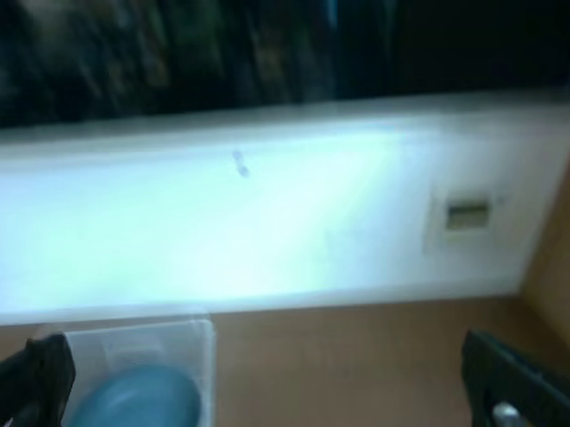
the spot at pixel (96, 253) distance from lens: 28.2 in
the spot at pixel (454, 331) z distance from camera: 31.1 in
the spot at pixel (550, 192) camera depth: 28.0 in
